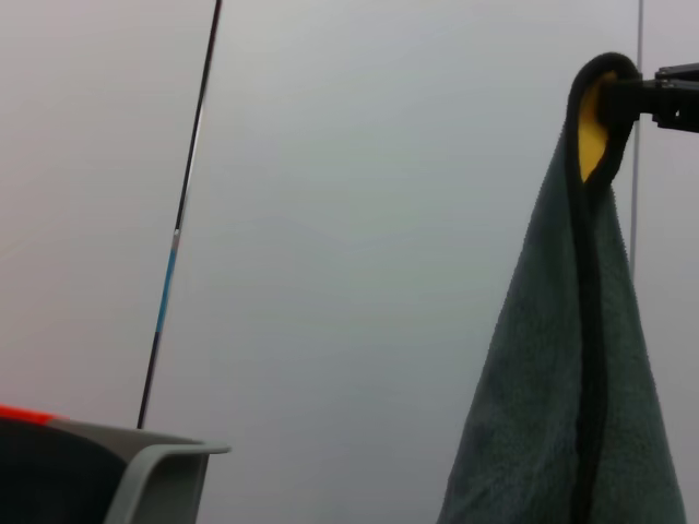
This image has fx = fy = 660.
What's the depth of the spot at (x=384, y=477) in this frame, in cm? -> 49.7 cm
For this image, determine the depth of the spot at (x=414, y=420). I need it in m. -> 0.511 m
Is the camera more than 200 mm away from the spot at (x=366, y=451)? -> yes
